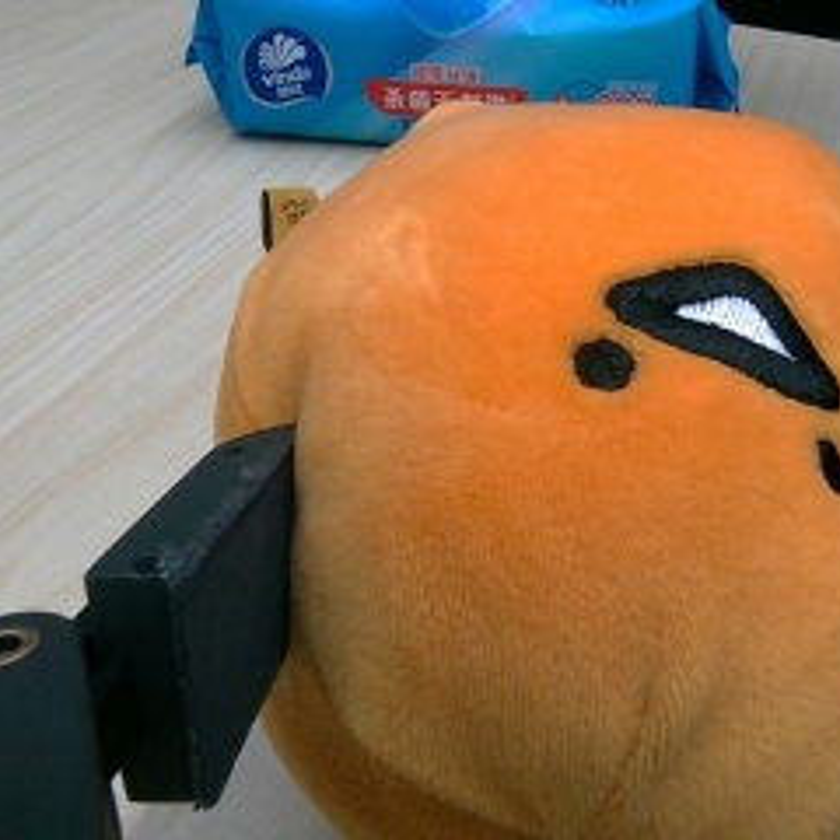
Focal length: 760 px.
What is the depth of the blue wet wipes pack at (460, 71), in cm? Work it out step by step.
Actual span ≈ 20.2 cm
Endpoints: (204, 71), (733, 71)
Span in pixels = 733 − 204 = 529 px
Distance = focal length × actual span / span in pixels = 760 × 20.2 / 529 = 29.0 cm
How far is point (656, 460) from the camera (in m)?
0.07
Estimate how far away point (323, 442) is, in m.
0.08
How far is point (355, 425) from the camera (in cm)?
7.9
